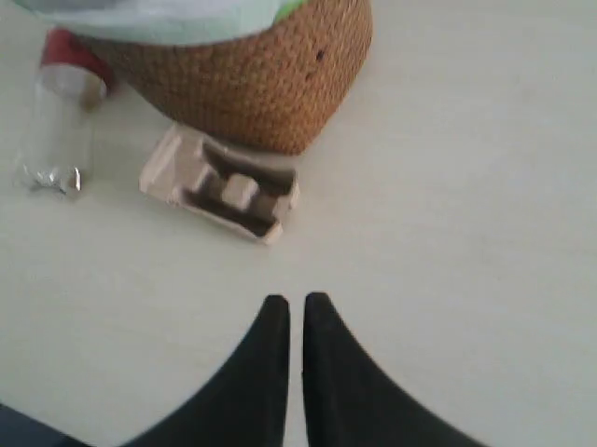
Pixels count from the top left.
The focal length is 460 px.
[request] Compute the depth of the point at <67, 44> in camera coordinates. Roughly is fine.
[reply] 0.43 m
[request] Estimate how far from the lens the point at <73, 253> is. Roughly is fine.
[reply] 0.42 m
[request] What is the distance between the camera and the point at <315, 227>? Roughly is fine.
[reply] 0.38 m
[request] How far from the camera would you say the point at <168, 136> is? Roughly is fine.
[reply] 0.39 m
